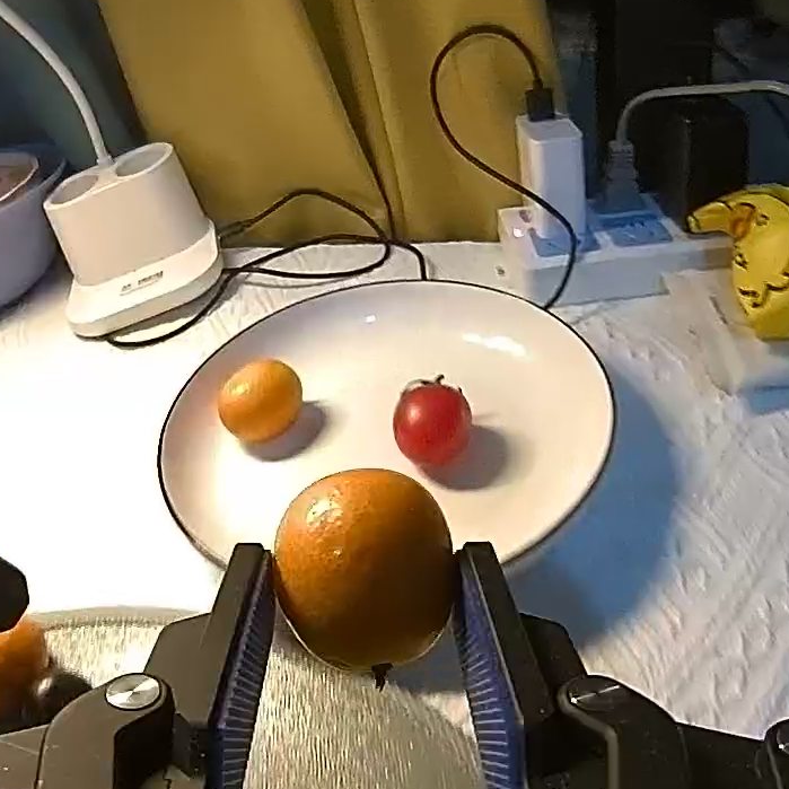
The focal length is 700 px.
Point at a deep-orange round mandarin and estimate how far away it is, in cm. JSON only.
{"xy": [366, 562], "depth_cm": 11.0}
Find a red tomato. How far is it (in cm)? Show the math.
Location: (434, 421)
Edges: (406, 458), (459, 389)
Span in the image = √((459 - 406)² + (458 - 389)²) = 87 px
True span ≈ 3.3 cm
Depth = focal length · true span / span in the image = 700 · 3.3 / 87 = 26.6 cm
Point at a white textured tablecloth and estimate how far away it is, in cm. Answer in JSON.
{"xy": [766, 545], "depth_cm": 21.6}
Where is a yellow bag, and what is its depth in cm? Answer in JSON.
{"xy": [785, 281], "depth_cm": 25.8}
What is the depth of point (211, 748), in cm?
7.3
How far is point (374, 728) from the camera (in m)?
0.193
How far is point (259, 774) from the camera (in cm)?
18.5
